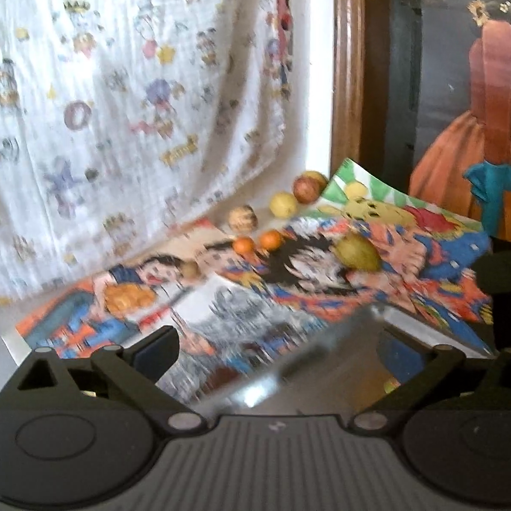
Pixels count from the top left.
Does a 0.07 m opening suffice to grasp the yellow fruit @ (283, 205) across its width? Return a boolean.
true
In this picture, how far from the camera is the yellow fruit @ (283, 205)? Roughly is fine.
Roughly 0.62 m.
